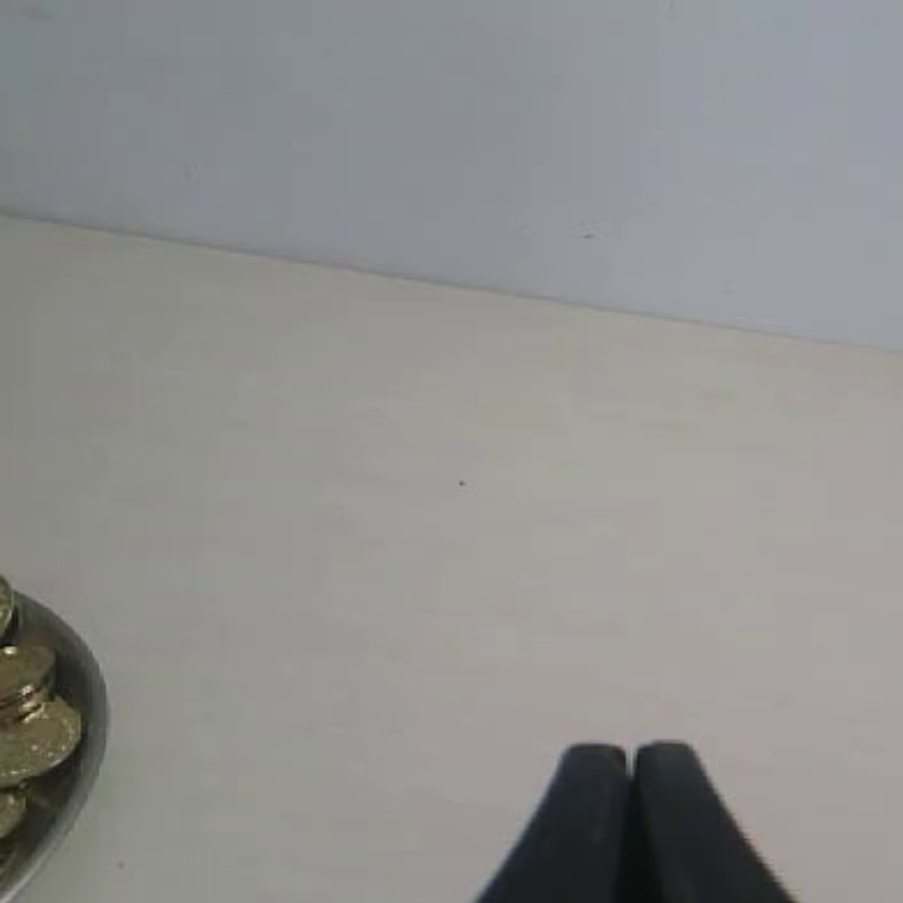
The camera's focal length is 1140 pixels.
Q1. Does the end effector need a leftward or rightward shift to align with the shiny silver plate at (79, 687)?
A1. My answer: left.

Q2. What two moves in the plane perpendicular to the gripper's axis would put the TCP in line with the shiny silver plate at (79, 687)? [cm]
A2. It's 16.9 cm to the left and 10.4 cm down.

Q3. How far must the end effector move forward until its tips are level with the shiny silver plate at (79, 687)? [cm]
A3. Approximately 21.7 cm.

